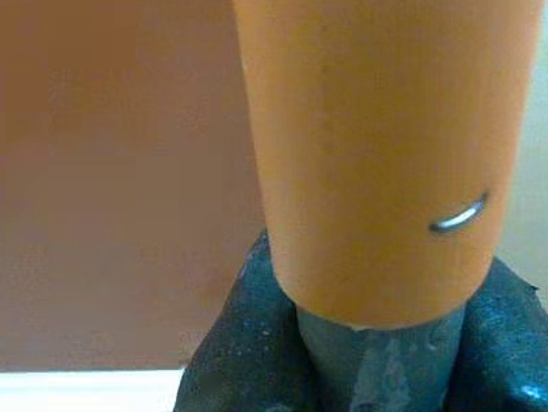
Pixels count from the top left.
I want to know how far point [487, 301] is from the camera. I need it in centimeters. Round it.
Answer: 7 cm.
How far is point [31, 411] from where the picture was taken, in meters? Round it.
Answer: 0.96 m.
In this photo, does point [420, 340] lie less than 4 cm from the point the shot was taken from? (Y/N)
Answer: N.
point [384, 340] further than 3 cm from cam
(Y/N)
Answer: Y.
